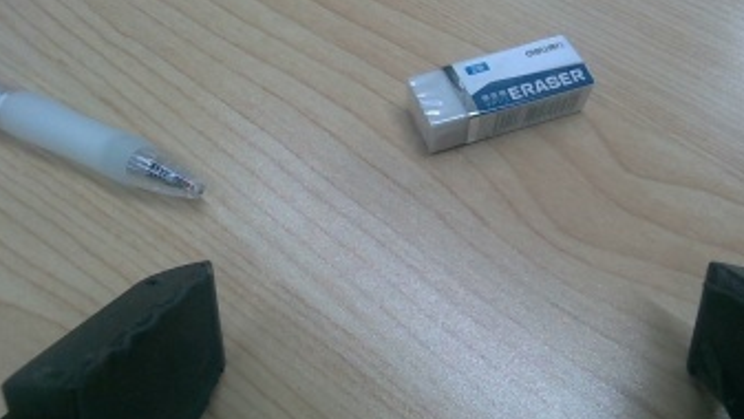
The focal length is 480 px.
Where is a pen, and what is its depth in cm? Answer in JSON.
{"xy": [67, 129], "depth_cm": 11.2}
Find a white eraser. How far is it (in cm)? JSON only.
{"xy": [502, 93], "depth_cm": 11.4}
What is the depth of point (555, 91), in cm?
11.5
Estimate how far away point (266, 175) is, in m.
0.117
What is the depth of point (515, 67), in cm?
11.8
